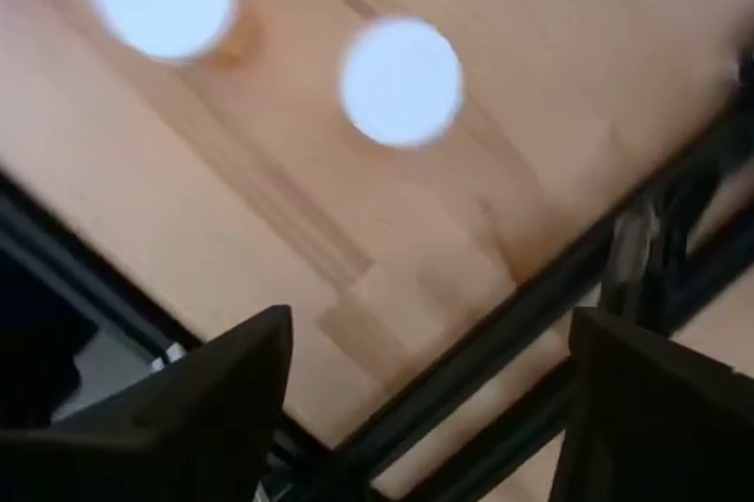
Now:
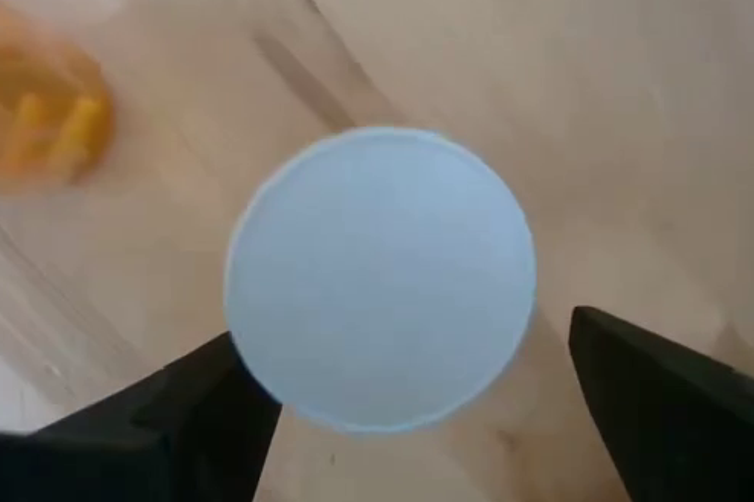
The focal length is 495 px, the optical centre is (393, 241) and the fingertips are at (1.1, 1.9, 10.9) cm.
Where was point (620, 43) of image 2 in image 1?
out of view
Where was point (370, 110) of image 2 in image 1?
[387, 8]
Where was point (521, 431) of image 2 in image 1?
[491, 198]
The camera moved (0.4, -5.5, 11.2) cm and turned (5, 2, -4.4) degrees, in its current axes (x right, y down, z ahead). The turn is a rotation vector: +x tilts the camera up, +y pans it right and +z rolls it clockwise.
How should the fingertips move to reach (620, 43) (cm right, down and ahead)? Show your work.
Match in image 1: out of view, so can't triangulate
Depth ≈ 13.8 cm
Right of the camera = (x − centre x) × depth / focal length = (620 − 393) × 13.8 / 495 = 6.3 cm
Down from the camera = (y − centre y) × depth / focal length = (43 − 241) × 13.8 / 495 = -5.5 cm
Offset = (right, down, depth) − fingertips = (6.3, -5.5, 13.8) − (1.1, 1.9, 10.9) = (5.2, -7.4, 2.9) cm
Between the fingers? no
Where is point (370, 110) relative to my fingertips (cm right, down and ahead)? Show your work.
Match in image 1: (387, 8)
Lens distortion: small
With the camera's turn undone = (387, 8) rotated by (-5, -2, 4.4) degrees = (386, 58)
Parallax in y = 58 − 110 = -52 px
Pixels from centre = 58 − 241 = -183 px
Depth = (focal length × move down − pixels from centre × move ahead) / parallax = (495 × (-5.5) − (-183) × 11.2) / (-52) = (-2722.5 − (-2049.6)) / (-52) = -672.9 / (-52) = 12.9 cm
Right of the camera = (x − centre x) × depth / focal length = (370 − 393) × 12.9 / 495 = -0.6 cm
Down from the camera = (y − centre y) × depth / focal length = (110 − 241) × 12.9 / 495 = -3.4 cm
Offset = (right, down, depth) − fingertips = (-0.6, -3.4, 12.9) − (1.1, 1.9, 10.9) = (-1.7, -5.3, 2.0) cm
Between the fingers? no
